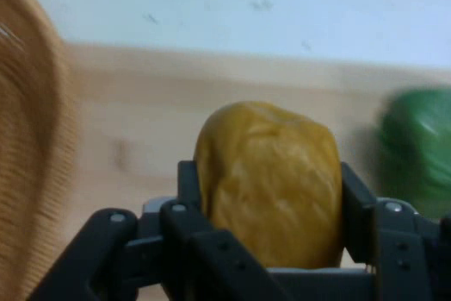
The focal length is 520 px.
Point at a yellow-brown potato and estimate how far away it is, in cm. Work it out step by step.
Position in the image: (270, 179)
Edge pixels: (200, 184), (341, 184)
Apparent size = 341 - 200 = 141 px
Real size ≈ 4.2 cm
Distance from the camera = focal length · real size / apparent size = 520 · 4.2 / 141 = 15.5 cm
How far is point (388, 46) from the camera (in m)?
0.384
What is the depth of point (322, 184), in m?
0.152
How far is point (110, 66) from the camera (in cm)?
37.3
